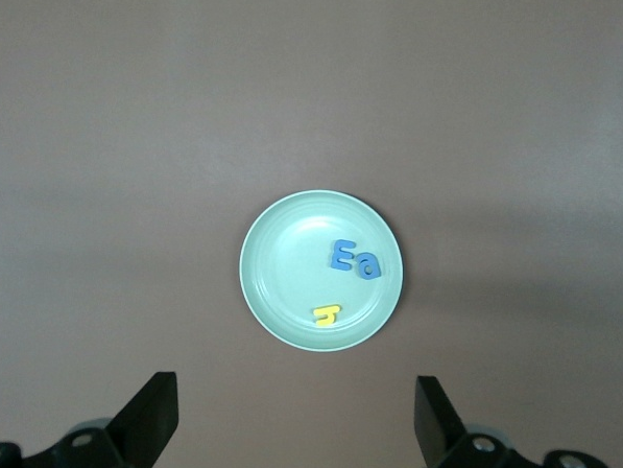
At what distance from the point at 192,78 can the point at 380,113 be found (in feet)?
0.788

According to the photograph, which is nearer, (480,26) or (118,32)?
(480,26)

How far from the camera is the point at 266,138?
50.9 cm

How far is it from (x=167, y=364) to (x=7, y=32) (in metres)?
0.491

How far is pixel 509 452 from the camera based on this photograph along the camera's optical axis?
10.0 cm

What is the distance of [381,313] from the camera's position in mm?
490

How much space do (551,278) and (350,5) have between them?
0.401 metres

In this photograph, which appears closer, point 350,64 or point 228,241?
point 350,64

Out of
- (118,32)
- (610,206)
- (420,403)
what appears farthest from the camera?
(118,32)

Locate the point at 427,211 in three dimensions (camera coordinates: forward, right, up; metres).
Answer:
(0.487, 0.140, 0.027)

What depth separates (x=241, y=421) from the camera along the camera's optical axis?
559 millimetres

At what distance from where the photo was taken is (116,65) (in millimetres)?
531

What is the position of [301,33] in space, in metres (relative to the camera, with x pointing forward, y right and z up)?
(0.489, -0.012, 0.240)

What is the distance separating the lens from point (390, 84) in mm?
478

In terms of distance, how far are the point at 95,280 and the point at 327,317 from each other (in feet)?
1.082

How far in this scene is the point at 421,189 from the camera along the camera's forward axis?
0.485m

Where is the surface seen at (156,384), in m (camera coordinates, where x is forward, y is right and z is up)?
(0.137, -0.053, -0.051)

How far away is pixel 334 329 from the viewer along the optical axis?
0.512m

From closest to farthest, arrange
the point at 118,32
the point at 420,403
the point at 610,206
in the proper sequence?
the point at 420,403 < the point at 610,206 < the point at 118,32

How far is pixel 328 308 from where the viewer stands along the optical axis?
1.677 feet

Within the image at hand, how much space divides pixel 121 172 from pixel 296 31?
11.46 inches

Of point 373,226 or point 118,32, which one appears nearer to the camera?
point 373,226

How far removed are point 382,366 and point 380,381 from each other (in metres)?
0.022
